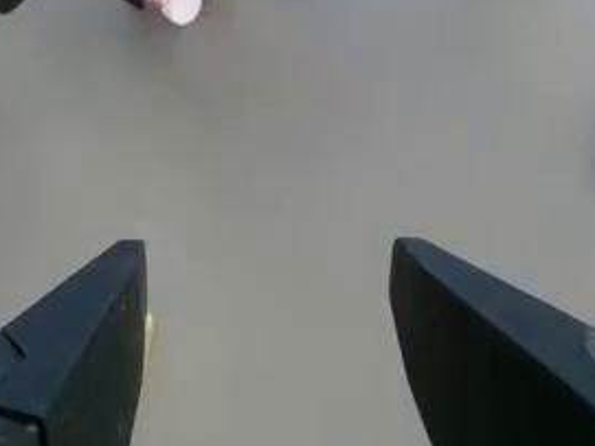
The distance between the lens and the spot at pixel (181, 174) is 17 in.
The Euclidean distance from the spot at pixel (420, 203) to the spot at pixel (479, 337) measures 12 in.
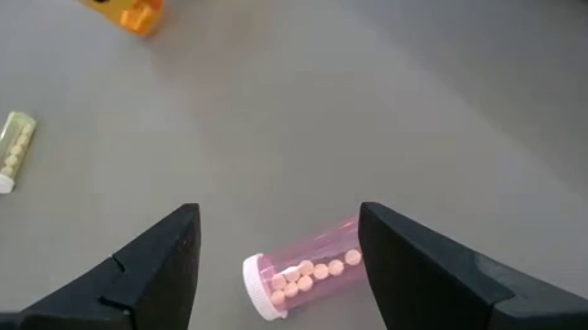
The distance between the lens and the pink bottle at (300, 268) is 7 in.
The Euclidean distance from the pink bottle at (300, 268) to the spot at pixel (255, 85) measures 5 in.
